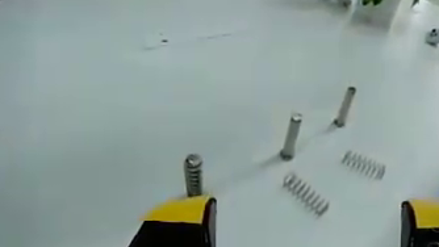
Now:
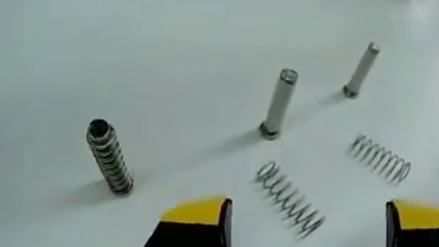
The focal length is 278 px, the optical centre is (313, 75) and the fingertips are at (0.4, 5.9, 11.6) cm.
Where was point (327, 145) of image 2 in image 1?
[326, 161]
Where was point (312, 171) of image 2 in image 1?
[318, 178]
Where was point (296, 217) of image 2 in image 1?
[311, 207]
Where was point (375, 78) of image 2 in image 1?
[358, 110]
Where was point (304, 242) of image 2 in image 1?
[318, 221]
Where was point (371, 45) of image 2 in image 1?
[349, 86]
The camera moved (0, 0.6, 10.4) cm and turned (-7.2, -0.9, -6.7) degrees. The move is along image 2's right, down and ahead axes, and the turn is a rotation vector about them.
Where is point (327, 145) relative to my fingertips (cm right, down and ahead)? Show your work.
Match in image 1: (326, 161)
Lens distortion: too large to triangulate
Depth: about 21.5 cm
Right of the camera = (x - centre x) * depth / focal length = (327 - 313) * 21.5 / 278 = 1.1 cm
Down from the camera = (y - centre y) * depth / focal length = (145 - 75) * 21.5 / 278 = 5.4 cm
From the fingertips = (right, down, depth) - fingertips = (1.1, 5.4, 21.5) - (0.4, 5.9, 11.6) = (0.7, -0.5, 9.9) cm
If I closed now, would that point be between the fingertips? no
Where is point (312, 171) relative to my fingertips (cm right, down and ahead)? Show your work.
Match in image 1: (318, 178)
Lens distortion: too large to triangulate
Depth: about 19.1 cm
Right of the camera: about -0.1 cm
Down from the camera: about 6.9 cm
From the fingertips = (right, down, depth) - fingertips = (-0.1, 6.9, 19.1) - (0.4, 5.9, 11.6) = (-0.5, 1.0, 7.5) cm
If I closed now, would that point be between the fingertips? no
